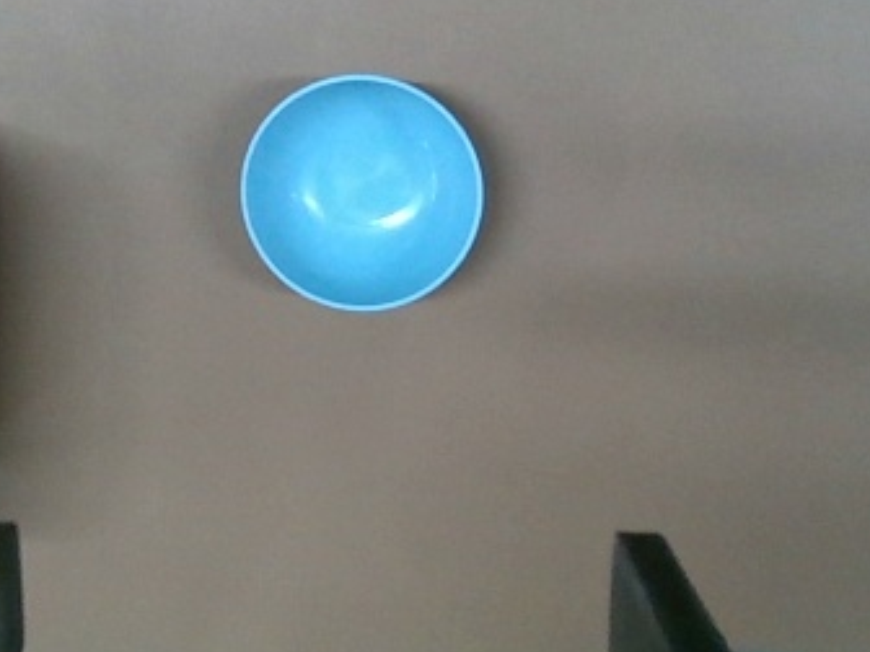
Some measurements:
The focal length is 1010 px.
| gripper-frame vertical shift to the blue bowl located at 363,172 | Up: 0.045 metres |
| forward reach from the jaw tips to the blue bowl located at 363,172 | 0.446 metres |
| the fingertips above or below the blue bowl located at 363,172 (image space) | Below |
